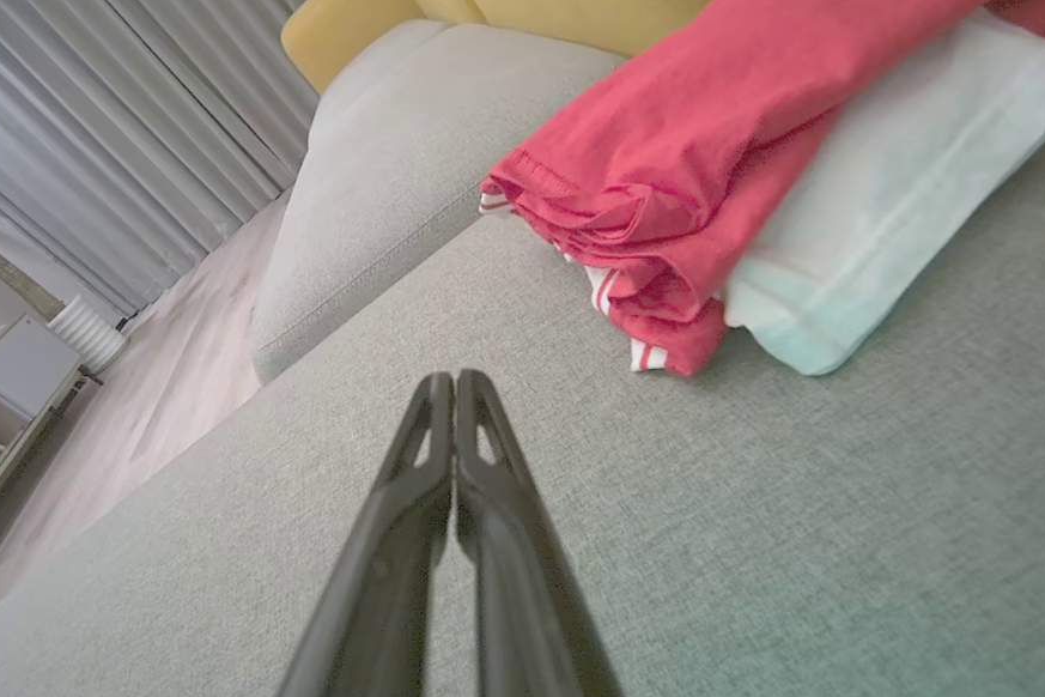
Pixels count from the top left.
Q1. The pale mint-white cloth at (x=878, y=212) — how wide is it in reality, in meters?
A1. 0.048 m

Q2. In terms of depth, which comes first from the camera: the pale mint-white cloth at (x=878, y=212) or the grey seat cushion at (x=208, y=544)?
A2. The pale mint-white cloth

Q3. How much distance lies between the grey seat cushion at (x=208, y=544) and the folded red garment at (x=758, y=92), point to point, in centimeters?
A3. 31.8 cm

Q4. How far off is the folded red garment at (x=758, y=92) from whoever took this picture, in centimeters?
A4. 18.8 cm

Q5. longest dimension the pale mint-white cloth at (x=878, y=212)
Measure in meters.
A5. 0.124 m

